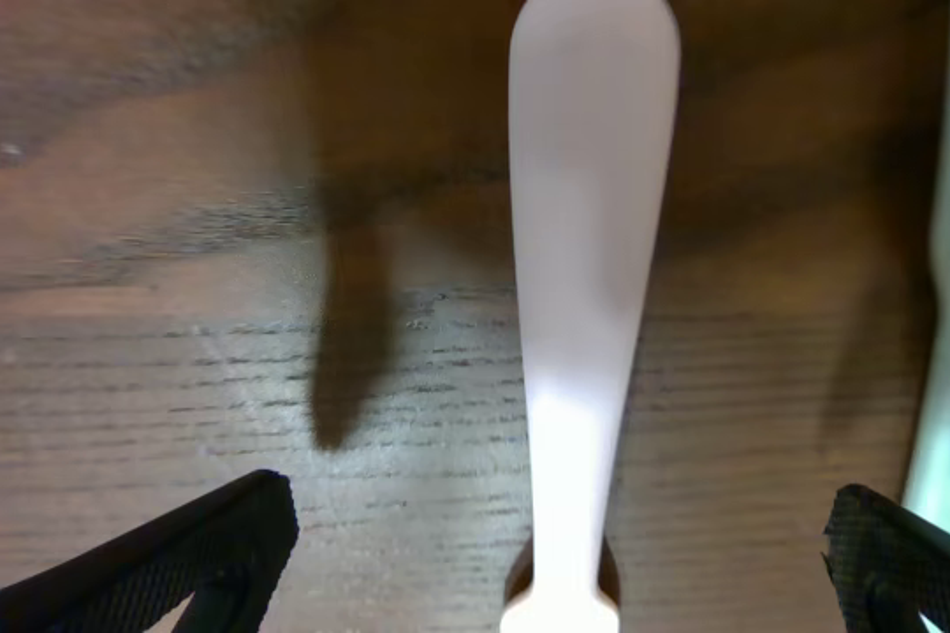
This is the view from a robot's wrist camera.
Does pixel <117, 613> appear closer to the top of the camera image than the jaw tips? No.
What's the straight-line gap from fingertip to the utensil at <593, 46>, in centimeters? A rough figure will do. Around 7 centimeters, I'd say.
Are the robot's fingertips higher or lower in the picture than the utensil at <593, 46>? The robot's fingertips are lower in the picture.
